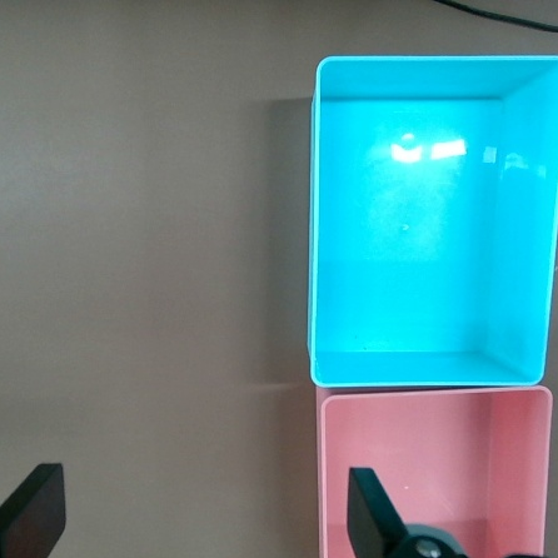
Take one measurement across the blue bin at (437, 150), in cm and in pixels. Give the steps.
Real span ≈ 32.2 cm
Edge pixels: (436, 384), (443, 57)
Apparent span = √((443 − 436)² + (384 − 57)²) = 327 px
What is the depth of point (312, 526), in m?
0.628
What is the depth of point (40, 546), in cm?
13.3
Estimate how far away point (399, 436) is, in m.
0.607
